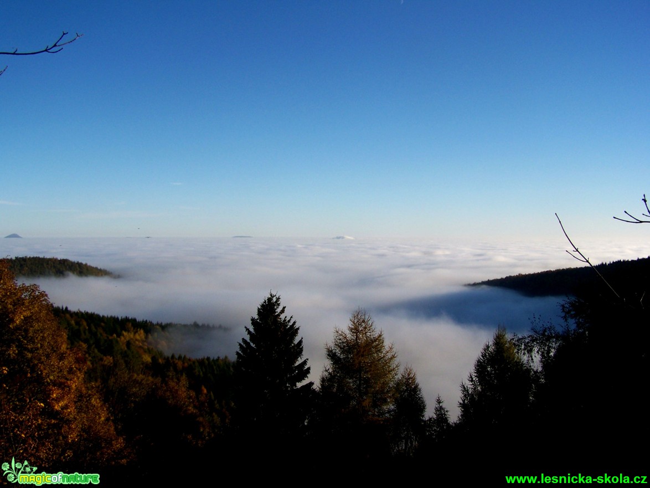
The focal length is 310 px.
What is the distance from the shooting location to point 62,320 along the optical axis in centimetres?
6694

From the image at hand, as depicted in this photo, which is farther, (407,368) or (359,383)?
(407,368)

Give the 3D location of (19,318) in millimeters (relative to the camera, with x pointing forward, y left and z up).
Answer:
(10359, 10145, -2483)

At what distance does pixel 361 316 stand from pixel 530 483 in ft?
31.5

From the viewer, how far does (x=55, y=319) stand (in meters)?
12.6

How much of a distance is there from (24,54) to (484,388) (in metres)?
25.3

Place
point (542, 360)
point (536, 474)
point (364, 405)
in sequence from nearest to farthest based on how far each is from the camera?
1. point (536, 474)
2. point (364, 405)
3. point (542, 360)

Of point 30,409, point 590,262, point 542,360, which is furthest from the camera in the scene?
point 542,360

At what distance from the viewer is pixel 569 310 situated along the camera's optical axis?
581 inches

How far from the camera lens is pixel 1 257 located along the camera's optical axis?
1166 centimetres

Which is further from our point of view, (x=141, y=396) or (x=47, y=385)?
(x=141, y=396)

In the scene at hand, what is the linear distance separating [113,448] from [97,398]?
8.16ft

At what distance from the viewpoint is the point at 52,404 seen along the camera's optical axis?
35.6ft

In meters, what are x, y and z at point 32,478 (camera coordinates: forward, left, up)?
(10.89, 10.22, -8.18)

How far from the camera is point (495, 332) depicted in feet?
76.7

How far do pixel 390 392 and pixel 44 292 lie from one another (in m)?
15.2

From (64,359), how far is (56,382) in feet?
2.51

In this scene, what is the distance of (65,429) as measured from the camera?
446 inches

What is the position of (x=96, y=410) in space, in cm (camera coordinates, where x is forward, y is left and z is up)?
(1405, 1029, -748)

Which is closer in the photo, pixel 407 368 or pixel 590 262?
pixel 590 262

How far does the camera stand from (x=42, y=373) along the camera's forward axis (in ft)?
35.4

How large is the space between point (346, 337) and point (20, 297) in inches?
519

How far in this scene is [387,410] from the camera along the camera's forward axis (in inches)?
624
